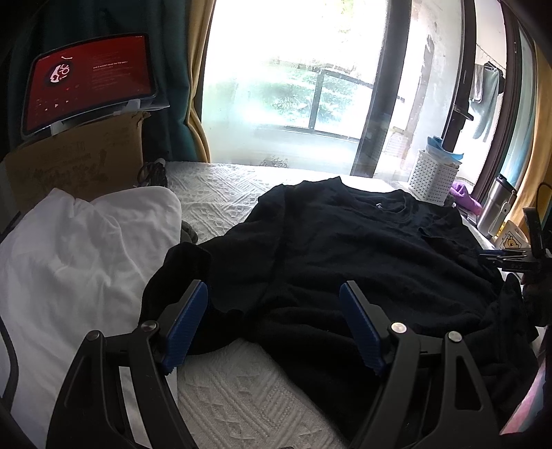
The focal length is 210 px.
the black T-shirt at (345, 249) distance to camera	26.5 cm
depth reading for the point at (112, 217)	20.0 cm
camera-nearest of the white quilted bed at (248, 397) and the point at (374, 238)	the white quilted bed at (248, 397)
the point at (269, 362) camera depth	14.9 cm
